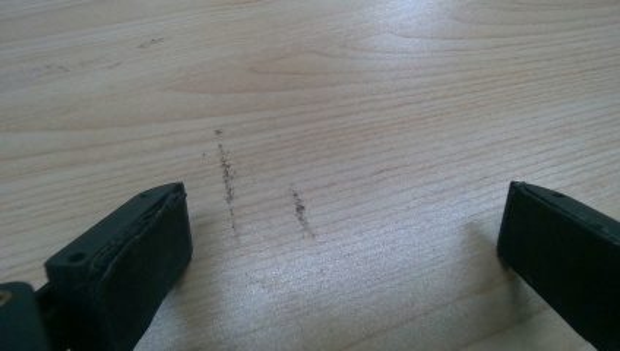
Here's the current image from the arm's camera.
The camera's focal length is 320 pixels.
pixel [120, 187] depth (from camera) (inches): 4.4
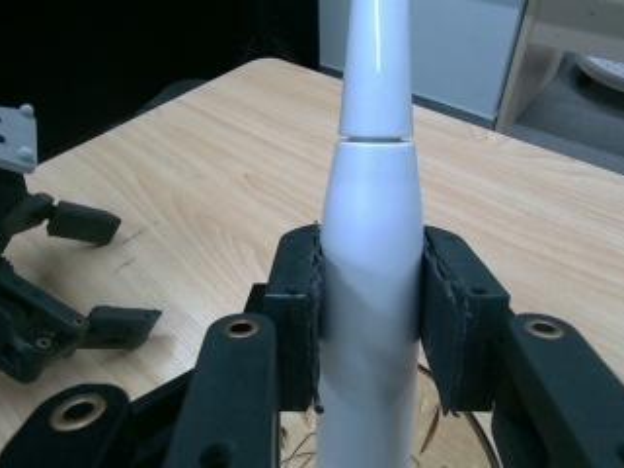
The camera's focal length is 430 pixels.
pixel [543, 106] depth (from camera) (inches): 58.1
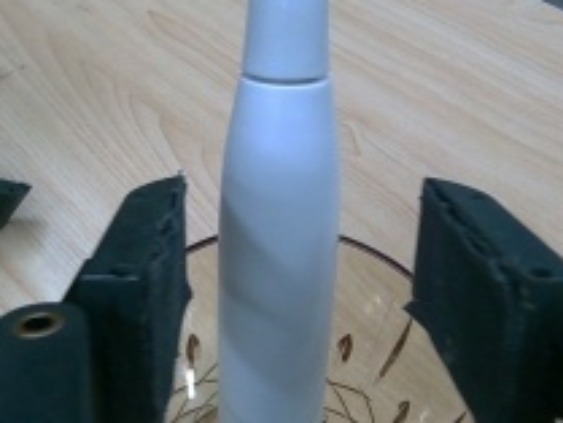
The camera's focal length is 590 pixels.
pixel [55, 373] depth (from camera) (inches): 2.3
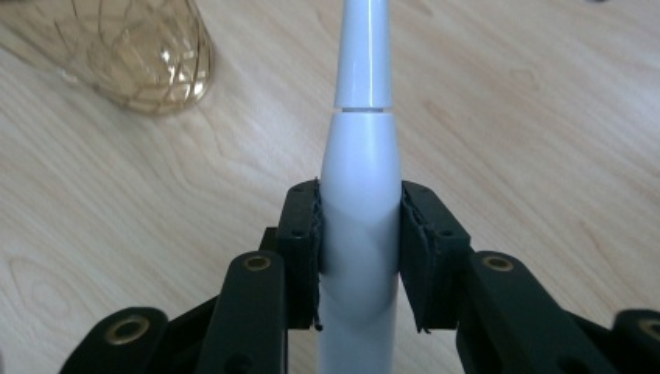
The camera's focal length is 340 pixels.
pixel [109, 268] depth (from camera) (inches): 7.2
